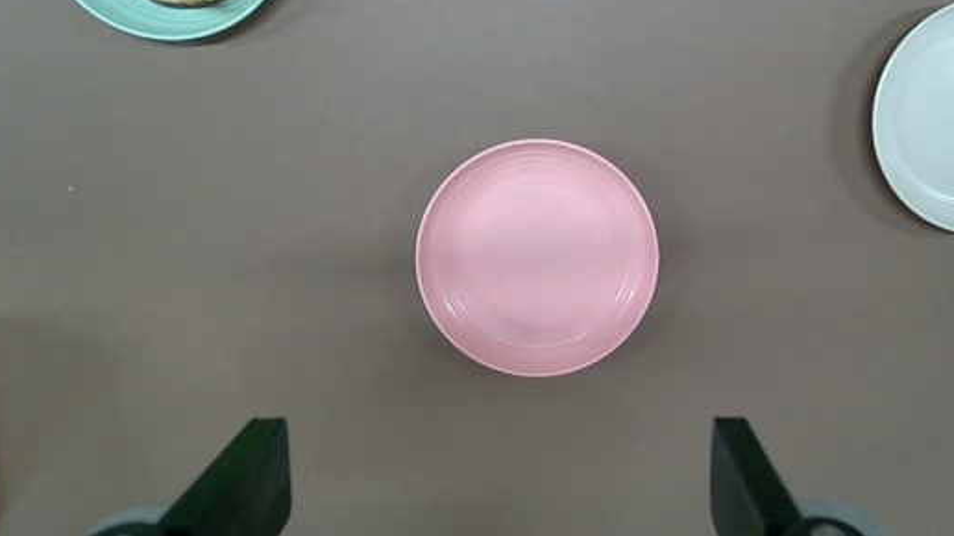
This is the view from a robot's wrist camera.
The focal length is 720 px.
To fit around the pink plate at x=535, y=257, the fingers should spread 20 cm.
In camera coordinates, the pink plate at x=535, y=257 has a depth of 60 cm.
